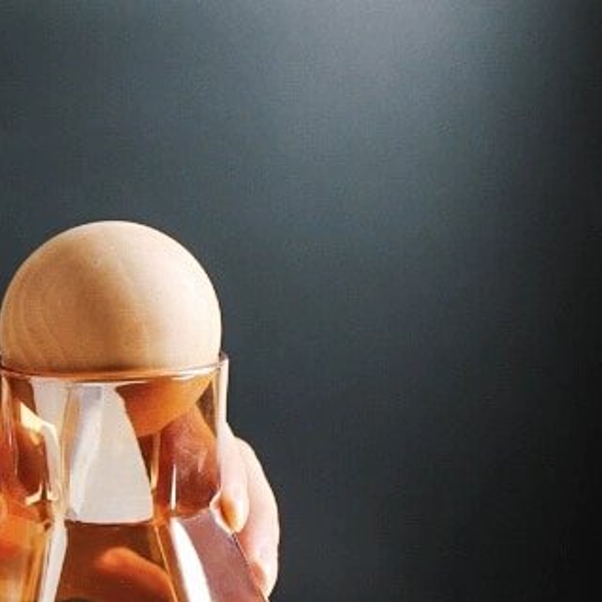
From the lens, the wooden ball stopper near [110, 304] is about 96 cm away.
